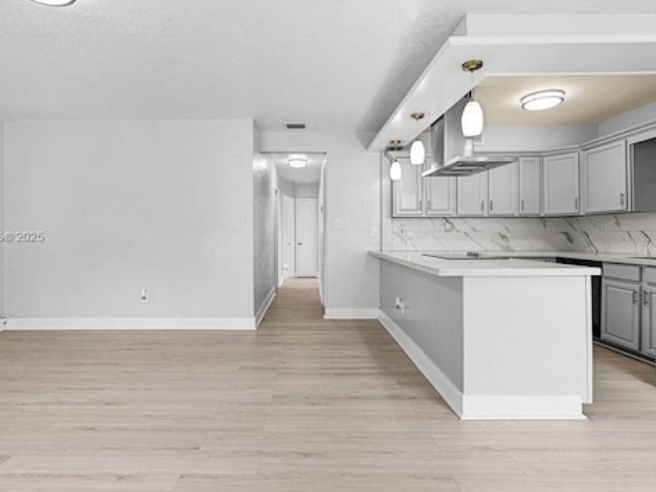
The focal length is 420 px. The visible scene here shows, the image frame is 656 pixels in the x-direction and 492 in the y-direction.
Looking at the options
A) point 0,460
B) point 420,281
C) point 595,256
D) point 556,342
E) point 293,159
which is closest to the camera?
point 0,460

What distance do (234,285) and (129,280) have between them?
4.03ft

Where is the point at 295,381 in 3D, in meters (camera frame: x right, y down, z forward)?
(-0.24, 0.99, 3.08)

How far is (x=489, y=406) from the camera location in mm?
2525

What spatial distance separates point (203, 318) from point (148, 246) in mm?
1073

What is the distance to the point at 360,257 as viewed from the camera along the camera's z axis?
552cm

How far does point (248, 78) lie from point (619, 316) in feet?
13.2

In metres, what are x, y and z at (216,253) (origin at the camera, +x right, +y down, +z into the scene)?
(-1.32, 0.09, 4.84)

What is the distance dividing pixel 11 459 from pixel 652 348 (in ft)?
15.0

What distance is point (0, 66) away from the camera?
3.17 metres

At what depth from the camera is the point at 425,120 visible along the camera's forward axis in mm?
4037

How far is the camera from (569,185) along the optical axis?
16.3ft

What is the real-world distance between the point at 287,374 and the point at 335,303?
2302 millimetres

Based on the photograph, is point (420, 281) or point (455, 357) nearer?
point (455, 357)

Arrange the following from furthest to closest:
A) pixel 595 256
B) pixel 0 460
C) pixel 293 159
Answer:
pixel 293 159, pixel 595 256, pixel 0 460

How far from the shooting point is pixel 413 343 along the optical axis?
3.69m

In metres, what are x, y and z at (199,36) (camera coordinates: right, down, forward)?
(-0.87, -1.42, 2.76)

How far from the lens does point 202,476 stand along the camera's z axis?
1.85 m

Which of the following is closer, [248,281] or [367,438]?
[367,438]

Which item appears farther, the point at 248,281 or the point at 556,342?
the point at 248,281

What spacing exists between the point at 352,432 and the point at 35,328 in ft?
14.1

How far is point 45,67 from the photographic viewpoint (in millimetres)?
3216

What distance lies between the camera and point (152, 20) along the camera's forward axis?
253 centimetres
